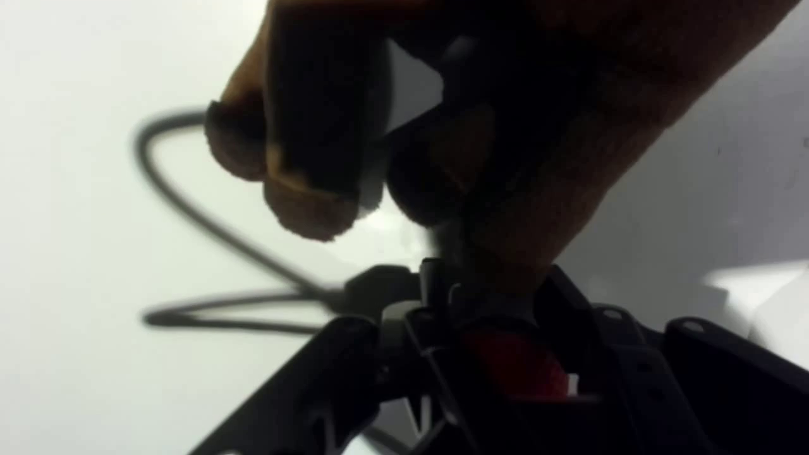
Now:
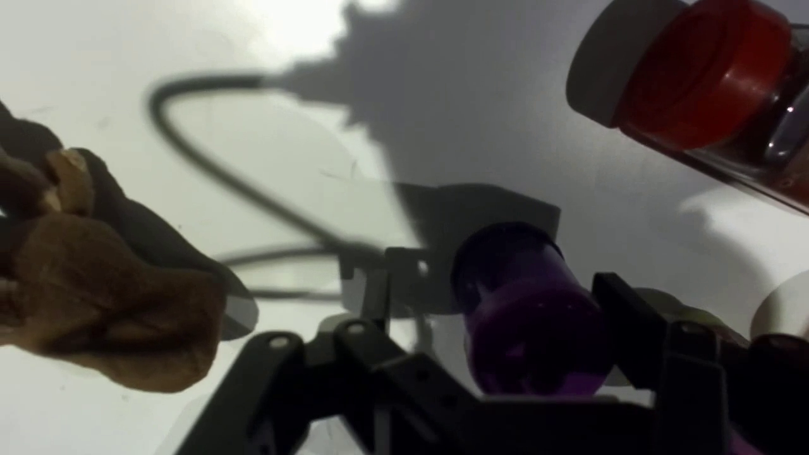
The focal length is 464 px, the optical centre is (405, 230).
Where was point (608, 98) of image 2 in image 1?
out of view
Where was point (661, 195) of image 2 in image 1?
out of view
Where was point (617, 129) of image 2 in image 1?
out of view
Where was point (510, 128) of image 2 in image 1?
out of view
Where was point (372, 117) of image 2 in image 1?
out of view
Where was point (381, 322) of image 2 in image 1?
on the gripper
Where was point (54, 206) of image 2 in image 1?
out of view
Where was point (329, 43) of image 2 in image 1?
out of view
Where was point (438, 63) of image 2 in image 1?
out of view
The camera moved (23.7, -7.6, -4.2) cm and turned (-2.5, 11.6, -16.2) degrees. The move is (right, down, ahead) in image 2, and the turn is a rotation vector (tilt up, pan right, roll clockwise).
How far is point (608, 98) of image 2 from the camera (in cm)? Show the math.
Match in image 1: out of view, so can't triangulate
Depth by eye ≈ 16.6 cm
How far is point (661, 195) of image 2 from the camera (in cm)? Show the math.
Match in image 1: out of view, so can't triangulate
Depth by eye ≈ 18.2 cm
